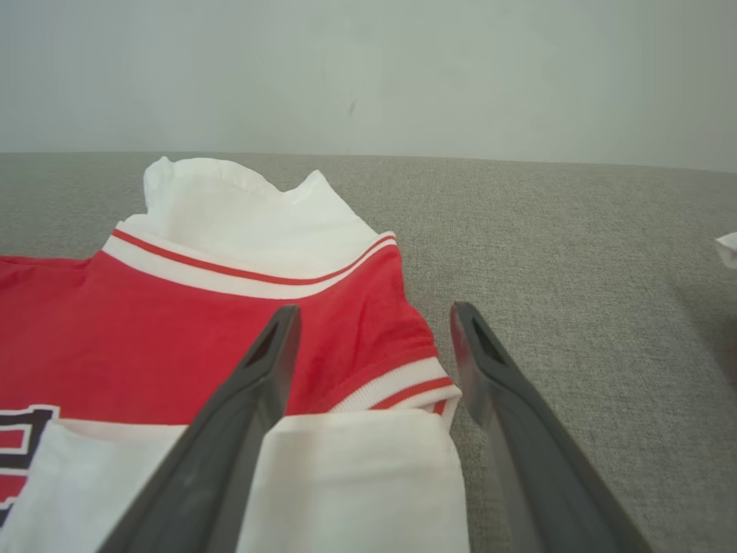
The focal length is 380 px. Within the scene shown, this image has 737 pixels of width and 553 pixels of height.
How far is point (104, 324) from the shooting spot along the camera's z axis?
164 millimetres

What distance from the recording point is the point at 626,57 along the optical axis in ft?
1.161

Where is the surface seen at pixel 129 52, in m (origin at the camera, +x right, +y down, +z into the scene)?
(-0.284, -0.266, 0.475)

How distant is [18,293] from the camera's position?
0.178m

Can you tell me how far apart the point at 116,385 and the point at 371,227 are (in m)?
0.144

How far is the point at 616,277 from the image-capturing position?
0.188m

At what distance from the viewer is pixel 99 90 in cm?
52.0

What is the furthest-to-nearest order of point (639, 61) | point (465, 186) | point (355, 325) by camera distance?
point (639, 61)
point (465, 186)
point (355, 325)

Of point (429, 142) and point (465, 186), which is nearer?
point (465, 186)

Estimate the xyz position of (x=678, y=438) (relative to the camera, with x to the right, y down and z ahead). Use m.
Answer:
(0.110, 0.057, 0.122)

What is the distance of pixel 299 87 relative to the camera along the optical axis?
0.458 m

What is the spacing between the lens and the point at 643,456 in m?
0.118

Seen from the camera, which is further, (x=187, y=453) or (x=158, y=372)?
(x=158, y=372)

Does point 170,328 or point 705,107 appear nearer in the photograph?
point 170,328

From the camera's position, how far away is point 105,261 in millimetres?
193

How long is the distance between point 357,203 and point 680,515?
21.1cm

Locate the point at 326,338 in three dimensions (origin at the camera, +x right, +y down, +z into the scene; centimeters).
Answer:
(-1.6, 2.4, 14.7)

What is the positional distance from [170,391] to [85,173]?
203 mm

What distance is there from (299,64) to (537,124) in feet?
0.890

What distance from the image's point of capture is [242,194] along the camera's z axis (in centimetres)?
22.9

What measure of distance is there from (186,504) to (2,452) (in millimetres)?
115

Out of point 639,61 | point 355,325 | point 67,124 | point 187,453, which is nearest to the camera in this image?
point 187,453

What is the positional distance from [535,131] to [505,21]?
0.364ft
